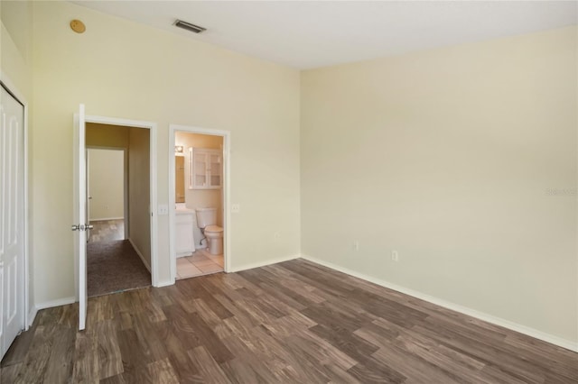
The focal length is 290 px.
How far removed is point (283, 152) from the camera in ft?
16.3

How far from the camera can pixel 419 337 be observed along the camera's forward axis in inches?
104

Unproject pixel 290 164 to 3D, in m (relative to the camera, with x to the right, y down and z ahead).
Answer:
(0.02, -0.48, 5.05)

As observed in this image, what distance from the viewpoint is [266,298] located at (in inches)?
137

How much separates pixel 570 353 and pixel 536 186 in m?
1.44

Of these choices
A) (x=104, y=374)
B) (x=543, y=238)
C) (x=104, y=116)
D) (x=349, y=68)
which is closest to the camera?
(x=104, y=374)

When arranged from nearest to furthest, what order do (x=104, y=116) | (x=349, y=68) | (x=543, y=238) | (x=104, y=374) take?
(x=104, y=374)
(x=543, y=238)
(x=104, y=116)
(x=349, y=68)

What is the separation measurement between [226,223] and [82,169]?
208 centimetres

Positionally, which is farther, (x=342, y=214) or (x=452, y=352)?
(x=342, y=214)

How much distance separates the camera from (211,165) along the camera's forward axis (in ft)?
20.0

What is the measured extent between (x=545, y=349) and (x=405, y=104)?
2797 mm

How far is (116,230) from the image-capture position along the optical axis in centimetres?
817

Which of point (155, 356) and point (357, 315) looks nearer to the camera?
point (155, 356)

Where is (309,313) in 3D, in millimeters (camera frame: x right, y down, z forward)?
(216, 1294, 3109)

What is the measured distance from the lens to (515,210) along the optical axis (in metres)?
2.83

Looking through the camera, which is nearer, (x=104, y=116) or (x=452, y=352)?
(x=452, y=352)

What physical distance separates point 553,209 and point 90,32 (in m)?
5.02

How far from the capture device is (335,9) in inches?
113

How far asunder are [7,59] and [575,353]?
508cm

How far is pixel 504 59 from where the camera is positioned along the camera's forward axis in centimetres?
287

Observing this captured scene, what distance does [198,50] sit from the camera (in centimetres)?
397

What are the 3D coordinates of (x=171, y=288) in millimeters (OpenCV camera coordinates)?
(-1519, 1240, 3762)

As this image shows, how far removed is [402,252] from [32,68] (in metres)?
4.58
